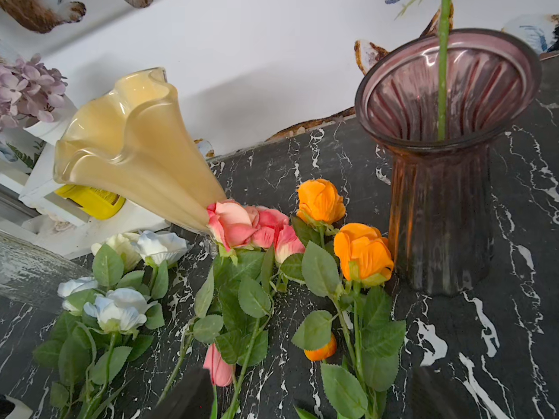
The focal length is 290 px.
(1) lateral/vertical alignment correction for the purple vase located at (438, 204)
Solution: Jog 3.4 inches right and 0.0 inches up.
(2) what's the forward distance to the purple vase located at (438, 204) from the fingertips along the gripper's pointing direction
Solution: About 5.1 inches along the axis.
